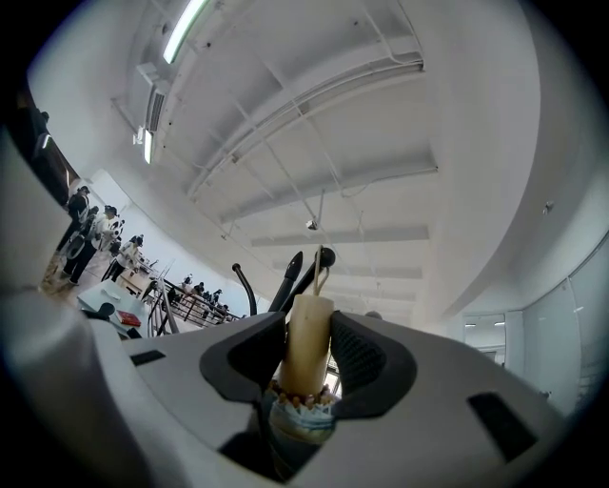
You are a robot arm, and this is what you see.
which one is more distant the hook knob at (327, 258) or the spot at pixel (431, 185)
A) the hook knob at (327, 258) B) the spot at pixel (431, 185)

B

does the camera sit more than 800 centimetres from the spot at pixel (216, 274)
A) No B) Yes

A

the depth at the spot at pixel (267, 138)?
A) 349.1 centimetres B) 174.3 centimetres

B

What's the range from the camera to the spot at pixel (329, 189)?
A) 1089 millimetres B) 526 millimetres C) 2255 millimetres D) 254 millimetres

C

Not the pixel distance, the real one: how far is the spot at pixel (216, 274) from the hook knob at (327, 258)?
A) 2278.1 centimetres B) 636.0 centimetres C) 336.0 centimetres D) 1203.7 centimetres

B

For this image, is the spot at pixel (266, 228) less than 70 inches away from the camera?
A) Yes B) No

B

